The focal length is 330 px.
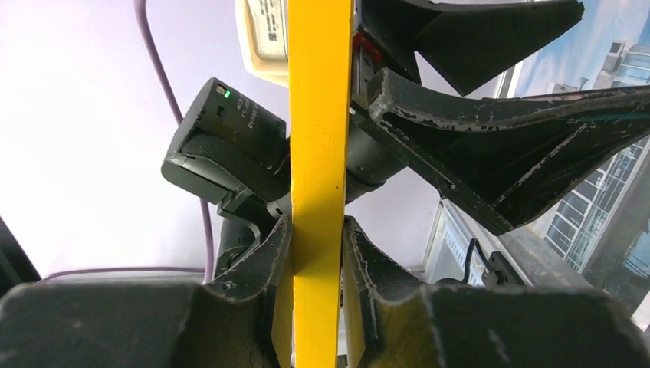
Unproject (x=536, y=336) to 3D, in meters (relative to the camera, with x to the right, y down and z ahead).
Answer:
(0.020, 0.014, 0.030)

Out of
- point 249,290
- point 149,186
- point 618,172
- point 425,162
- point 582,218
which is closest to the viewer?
point 249,290

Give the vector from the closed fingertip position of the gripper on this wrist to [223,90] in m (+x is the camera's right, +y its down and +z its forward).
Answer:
(-0.055, -0.070, 0.038)

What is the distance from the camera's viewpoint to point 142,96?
0.58 metres

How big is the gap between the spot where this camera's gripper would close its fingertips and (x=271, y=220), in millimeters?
99

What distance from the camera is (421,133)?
4.91 inches

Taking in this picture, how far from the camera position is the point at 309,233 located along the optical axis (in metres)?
0.13

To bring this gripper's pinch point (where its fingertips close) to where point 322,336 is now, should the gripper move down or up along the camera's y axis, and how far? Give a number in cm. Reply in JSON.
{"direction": "down", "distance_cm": 4.8}

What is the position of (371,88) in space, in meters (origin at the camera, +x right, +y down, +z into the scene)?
(0.018, -0.036, 0.124)

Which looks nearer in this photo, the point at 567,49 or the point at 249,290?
the point at 249,290

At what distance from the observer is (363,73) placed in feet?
0.51

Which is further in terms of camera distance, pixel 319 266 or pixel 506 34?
pixel 506 34

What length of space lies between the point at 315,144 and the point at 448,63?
0.476 feet

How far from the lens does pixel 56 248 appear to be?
73.3 centimetres

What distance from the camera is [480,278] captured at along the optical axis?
1.884ft

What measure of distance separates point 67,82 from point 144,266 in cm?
42.9

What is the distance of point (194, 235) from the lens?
0.74 meters

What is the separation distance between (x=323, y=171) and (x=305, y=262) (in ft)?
0.12

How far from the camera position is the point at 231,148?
0.19 metres

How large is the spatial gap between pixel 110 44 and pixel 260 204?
490 millimetres

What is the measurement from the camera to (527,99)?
0.420 ft

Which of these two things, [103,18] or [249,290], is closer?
[249,290]

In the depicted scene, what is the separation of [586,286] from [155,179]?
2.328 feet

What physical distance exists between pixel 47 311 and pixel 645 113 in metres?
0.18

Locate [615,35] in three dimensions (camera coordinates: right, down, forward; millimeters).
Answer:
(294, -151, 331)

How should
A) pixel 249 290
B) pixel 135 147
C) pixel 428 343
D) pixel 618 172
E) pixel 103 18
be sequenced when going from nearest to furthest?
pixel 428 343 < pixel 249 290 < pixel 618 172 < pixel 103 18 < pixel 135 147

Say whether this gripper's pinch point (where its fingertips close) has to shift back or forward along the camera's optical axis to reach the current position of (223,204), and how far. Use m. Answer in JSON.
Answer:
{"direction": "forward", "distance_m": 0.075}
